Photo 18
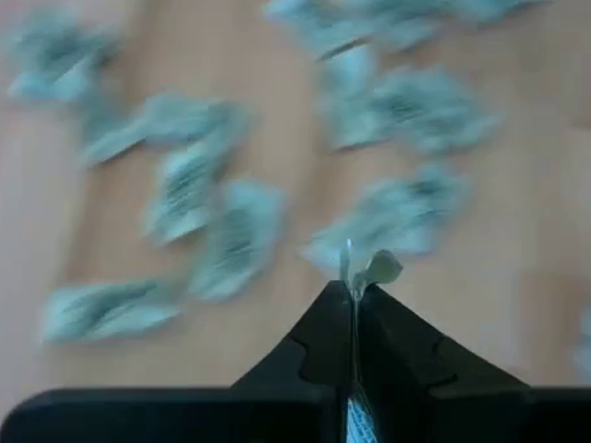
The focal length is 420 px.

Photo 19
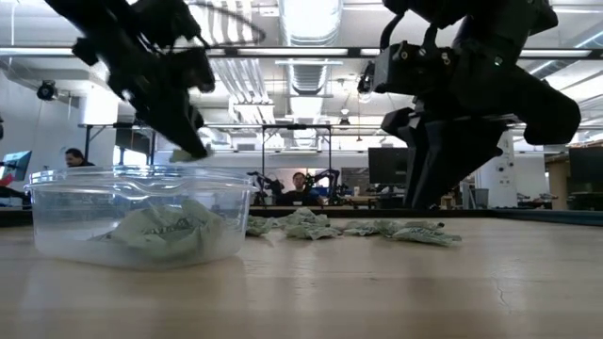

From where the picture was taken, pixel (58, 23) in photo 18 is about 23.1cm away.
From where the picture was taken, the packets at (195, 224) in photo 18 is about 19.5cm away.
